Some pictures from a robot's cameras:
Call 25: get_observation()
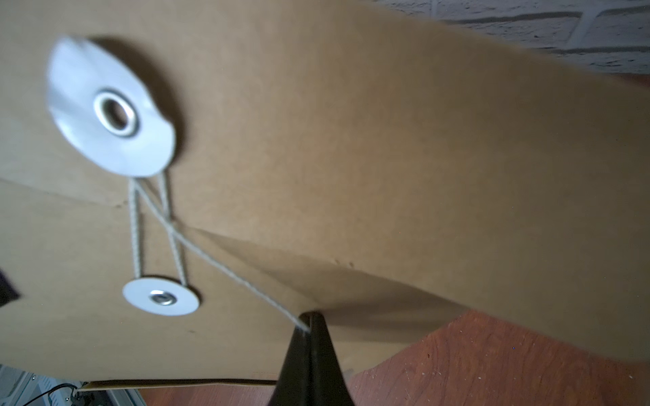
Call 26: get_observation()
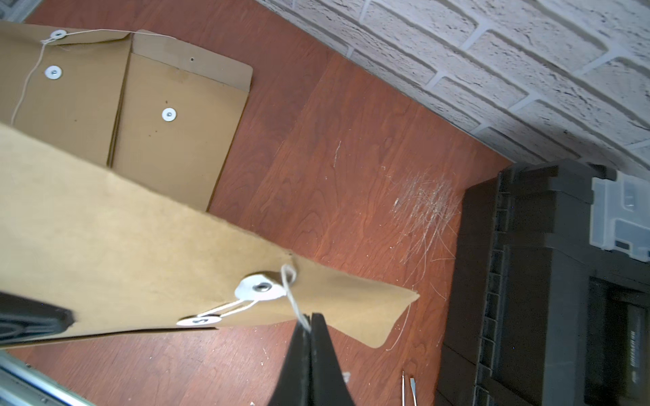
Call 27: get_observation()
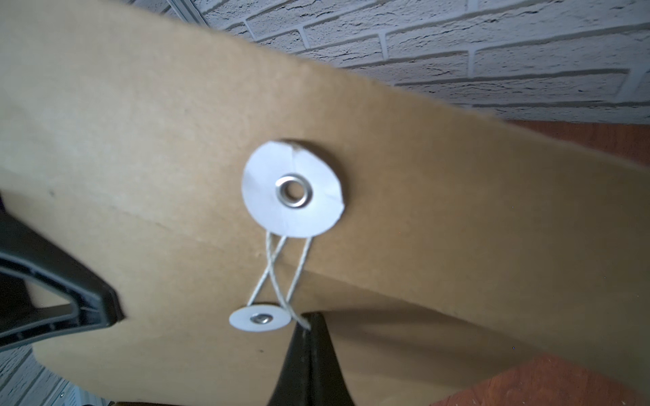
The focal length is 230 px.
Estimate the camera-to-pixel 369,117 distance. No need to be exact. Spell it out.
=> Two inches.
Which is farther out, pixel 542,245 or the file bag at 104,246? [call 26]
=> Pixel 542,245.
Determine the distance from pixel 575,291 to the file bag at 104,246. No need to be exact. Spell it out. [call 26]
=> Seventeen inches.
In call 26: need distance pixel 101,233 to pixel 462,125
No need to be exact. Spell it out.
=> Twenty-three inches.
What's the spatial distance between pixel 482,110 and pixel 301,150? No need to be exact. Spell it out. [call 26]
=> Fourteen inches.
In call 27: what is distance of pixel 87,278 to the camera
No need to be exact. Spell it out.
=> Three inches.
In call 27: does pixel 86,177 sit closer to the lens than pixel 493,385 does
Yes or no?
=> Yes.
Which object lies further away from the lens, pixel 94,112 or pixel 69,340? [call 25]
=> Pixel 69,340.
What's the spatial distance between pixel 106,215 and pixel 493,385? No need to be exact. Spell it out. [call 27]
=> Fourteen inches.
